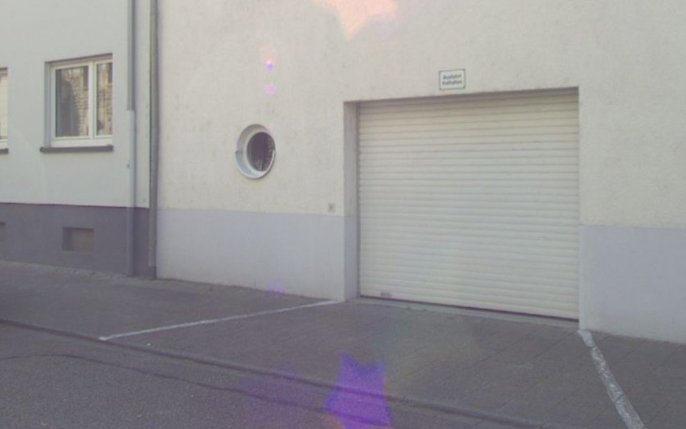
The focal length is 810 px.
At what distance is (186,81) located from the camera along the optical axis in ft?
35.5

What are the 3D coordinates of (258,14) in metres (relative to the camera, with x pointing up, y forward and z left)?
(2.46, 10.08, 1.08)

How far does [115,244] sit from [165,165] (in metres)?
1.56

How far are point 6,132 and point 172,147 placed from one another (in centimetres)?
402

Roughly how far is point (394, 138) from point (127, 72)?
14.3 feet

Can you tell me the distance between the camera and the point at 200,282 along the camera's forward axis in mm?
10755

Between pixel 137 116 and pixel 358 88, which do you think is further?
pixel 137 116

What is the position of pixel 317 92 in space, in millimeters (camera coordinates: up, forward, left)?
(1411, 9603, 317)

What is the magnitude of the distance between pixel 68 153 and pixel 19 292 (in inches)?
112

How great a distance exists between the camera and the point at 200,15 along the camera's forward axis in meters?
10.6

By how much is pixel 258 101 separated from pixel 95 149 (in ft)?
10.5

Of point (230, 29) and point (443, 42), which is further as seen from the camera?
point (230, 29)

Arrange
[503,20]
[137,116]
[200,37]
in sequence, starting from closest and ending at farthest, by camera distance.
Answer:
[503,20], [200,37], [137,116]

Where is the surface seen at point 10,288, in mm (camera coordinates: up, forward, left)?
(-967, 10399, 4393)

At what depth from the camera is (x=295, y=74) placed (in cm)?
980

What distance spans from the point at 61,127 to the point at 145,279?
348cm

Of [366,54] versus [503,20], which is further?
[366,54]

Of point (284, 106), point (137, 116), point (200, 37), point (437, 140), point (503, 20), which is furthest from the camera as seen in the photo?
point (137, 116)

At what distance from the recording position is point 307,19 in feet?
31.7

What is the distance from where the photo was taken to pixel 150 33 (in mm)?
11159

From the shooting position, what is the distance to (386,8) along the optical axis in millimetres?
9044

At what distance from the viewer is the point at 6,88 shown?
13.0m

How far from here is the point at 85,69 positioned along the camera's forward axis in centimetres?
1265
